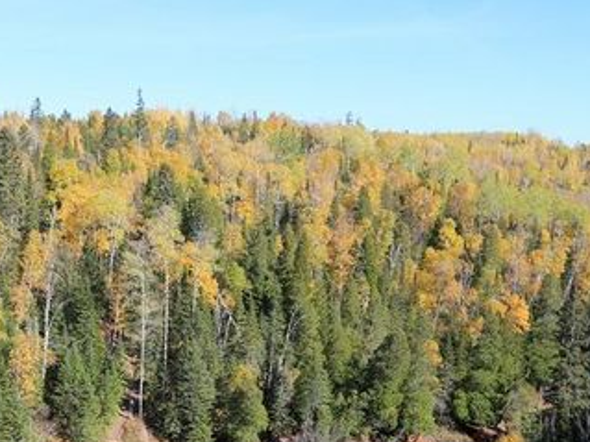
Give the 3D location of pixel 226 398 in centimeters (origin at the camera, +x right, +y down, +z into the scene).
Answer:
(-558, 1452, 6905)

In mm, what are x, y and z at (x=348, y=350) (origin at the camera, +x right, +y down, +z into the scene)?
(4812, 11931, 79062)

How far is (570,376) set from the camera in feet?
214

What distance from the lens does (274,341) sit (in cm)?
7767

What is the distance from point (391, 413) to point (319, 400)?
24.1 ft

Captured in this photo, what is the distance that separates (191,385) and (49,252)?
21.0 m

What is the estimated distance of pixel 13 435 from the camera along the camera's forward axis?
177 feet

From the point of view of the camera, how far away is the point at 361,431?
74.4 m

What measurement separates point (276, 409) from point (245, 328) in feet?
29.0

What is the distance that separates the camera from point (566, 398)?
49498 millimetres

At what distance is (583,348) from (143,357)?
1477 inches

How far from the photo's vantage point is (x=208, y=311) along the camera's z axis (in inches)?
3039

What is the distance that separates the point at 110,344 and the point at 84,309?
7316mm

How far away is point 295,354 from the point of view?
77599 mm

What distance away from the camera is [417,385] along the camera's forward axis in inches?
2989

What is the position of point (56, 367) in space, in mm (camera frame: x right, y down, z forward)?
(-18597, 11375, 64732)

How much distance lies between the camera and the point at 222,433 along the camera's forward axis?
67984mm

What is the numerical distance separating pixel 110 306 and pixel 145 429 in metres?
14.3
